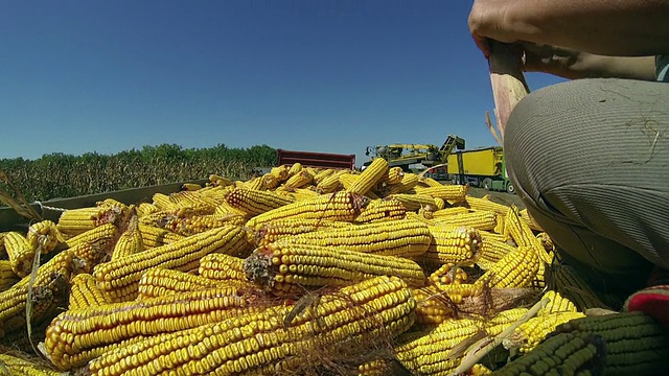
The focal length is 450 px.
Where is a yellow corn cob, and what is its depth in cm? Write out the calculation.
Position in the image: (136, 323)
Edges: (44, 344), (247, 296)
Size in pixels = sqrt((247 - 44)**2 + (344 - 296)**2) = 209 px
Actual size ~ 18.0 cm
Depth = focal length * actual size / size in pixels = 450 * 18.0 / 209 = 38.8 cm
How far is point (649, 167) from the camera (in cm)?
29.0
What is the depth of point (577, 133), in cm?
31.9
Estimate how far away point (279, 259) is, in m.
0.407
